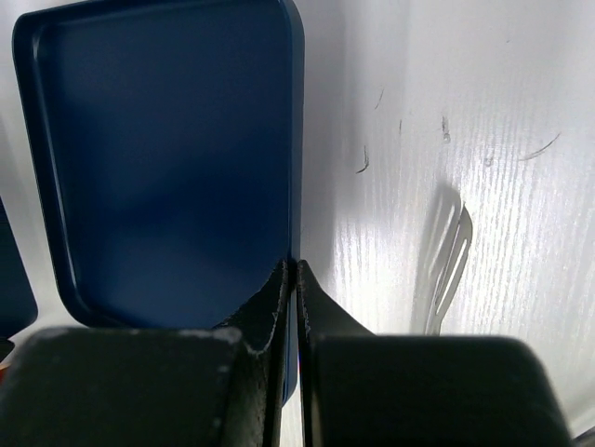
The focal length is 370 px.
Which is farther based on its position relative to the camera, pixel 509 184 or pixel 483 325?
pixel 483 325

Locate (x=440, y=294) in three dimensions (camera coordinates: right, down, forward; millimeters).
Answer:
(79, 40, 203)

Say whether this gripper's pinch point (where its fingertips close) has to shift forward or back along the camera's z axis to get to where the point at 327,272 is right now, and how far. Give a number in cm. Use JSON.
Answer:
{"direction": "forward", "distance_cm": 6.8}

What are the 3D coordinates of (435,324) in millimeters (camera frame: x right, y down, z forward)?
(79, 59, 210)

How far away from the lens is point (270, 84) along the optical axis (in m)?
0.161

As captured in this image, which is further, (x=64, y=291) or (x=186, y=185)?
(x=64, y=291)

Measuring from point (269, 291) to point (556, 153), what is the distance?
151mm

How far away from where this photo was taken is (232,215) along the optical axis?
18.9 centimetres

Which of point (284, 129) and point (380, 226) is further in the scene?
point (380, 226)

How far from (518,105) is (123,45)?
7.79 inches

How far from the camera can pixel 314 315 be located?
0.287 feet

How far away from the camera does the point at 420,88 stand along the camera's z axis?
0.173m

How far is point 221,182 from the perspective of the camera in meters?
0.186

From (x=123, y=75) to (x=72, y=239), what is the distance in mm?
120

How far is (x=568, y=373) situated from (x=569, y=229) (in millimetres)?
85

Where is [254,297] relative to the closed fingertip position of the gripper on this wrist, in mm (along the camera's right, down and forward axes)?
(-10, 3, -48)

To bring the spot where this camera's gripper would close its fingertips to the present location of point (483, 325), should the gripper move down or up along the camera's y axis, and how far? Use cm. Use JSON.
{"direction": "down", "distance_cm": 3.9}

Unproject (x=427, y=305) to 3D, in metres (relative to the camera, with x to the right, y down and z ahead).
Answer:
(0.073, 0.047, 0.208)

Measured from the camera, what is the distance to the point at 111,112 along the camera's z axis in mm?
204

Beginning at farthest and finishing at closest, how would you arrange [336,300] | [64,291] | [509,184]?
[64,291] → [336,300] → [509,184]

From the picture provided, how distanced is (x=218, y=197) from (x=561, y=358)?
205 mm

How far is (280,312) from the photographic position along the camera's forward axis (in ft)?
0.299

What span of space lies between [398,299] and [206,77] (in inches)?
6.19

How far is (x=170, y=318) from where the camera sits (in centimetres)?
22.9

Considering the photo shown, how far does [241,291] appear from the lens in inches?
7.89

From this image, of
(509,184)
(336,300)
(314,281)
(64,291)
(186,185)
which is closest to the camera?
(314,281)

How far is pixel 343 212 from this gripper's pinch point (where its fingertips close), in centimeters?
6.5
